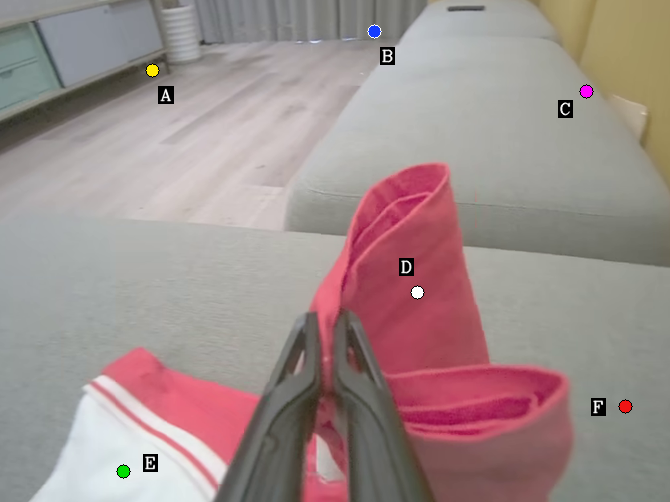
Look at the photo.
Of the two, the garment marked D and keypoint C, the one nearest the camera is the garment marked D.
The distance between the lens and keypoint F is 9.5 inches.
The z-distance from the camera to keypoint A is 122.1 inches.
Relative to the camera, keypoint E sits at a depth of 7.9 inches.
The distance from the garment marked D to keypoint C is 36.2 inches.
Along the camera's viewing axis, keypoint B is 136.7 inches out.
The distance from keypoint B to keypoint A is 71.6 inches.
